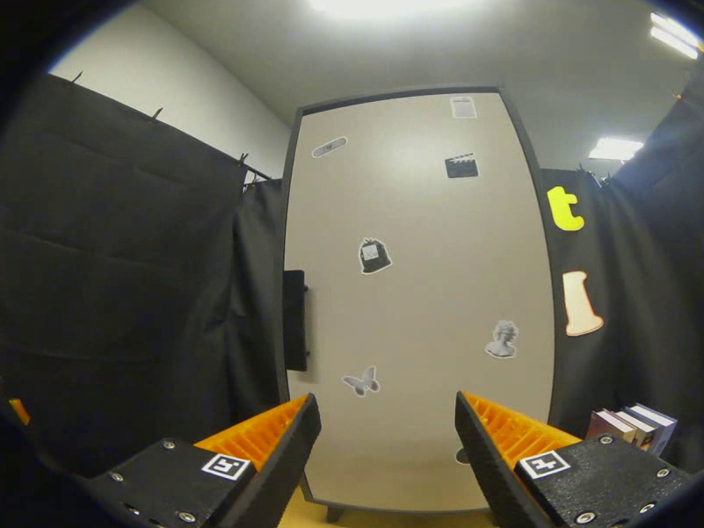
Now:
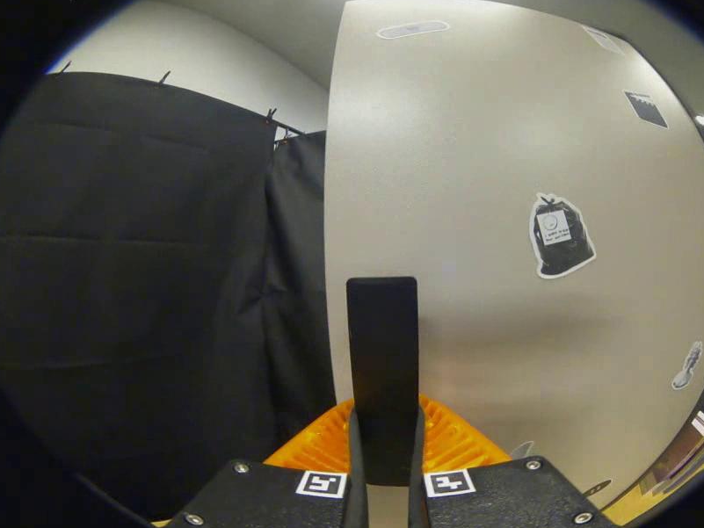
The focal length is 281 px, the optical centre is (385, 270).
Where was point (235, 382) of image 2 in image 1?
[198, 390]
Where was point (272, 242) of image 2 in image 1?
[236, 273]
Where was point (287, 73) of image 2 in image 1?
[262, 117]
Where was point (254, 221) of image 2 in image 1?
[222, 254]
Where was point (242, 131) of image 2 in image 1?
[217, 172]
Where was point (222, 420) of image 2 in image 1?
[185, 423]
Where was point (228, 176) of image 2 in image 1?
[203, 212]
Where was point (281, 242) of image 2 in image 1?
[244, 273]
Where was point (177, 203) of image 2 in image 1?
[161, 232]
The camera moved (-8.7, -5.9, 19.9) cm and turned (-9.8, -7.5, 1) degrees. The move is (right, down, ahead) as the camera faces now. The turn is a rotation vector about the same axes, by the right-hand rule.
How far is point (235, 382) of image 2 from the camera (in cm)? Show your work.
Match in image 1: (198, 390)
Lens distortion: too large to triangulate
Depth by eye ≈ 88.3 cm
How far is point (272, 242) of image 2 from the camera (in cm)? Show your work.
Match in image 1: (236, 273)
Lens distortion: too large to triangulate
Depth by eye ≈ 113.7 cm
